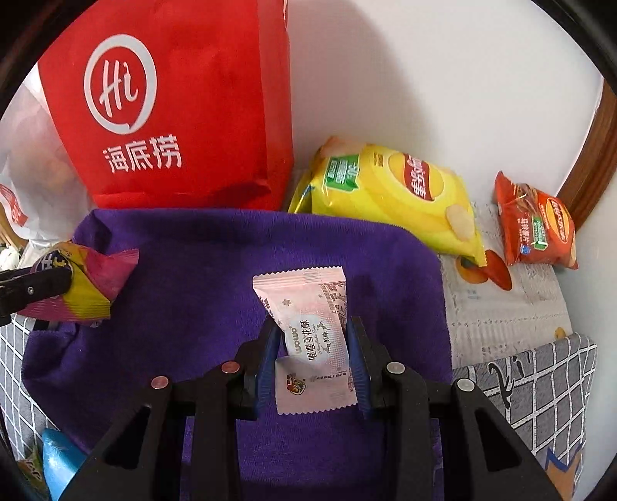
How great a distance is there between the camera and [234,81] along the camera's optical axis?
95 mm

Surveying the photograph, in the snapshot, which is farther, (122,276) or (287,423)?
(122,276)

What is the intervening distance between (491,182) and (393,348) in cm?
28.4

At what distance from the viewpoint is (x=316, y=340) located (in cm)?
10.1

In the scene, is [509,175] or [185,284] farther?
[509,175]

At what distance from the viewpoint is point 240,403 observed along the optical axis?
6.0 centimetres

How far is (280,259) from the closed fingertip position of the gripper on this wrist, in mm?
67

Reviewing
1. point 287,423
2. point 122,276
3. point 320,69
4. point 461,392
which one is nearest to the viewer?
point 461,392

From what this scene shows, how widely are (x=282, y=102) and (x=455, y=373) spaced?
0.24 metres

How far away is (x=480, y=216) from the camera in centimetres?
25.1

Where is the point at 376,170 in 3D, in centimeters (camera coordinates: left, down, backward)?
(-5.5, -8.0, -19.1)

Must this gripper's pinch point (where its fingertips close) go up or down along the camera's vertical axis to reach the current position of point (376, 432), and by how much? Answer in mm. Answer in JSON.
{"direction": "down", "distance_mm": 64}

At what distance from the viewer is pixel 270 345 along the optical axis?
0.290 ft

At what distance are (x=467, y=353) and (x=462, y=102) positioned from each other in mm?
256

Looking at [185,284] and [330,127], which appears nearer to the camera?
[185,284]

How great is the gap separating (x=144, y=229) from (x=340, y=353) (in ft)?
0.66

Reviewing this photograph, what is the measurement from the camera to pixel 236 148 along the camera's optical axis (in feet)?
0.44

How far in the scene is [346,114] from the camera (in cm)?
21.8

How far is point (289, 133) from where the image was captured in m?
0.22

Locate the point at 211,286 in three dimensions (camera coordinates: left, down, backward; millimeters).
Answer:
(78, 19, -169)

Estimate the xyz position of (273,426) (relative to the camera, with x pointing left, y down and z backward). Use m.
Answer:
(0.023, 0.098, -0.116)

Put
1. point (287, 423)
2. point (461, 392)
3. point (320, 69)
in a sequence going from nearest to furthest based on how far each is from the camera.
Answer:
point (461, 392), point (287, 423), point (320, 69)

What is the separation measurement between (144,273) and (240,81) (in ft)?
0.56

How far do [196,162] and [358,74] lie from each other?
17.8cm

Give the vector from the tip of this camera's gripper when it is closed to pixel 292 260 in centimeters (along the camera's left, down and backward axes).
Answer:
(1.6, -3.8, -4.9)

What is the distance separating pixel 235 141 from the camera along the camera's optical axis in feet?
0.42

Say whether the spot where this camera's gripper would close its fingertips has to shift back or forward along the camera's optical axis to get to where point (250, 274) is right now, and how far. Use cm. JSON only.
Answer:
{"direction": "forward", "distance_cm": 4.5}
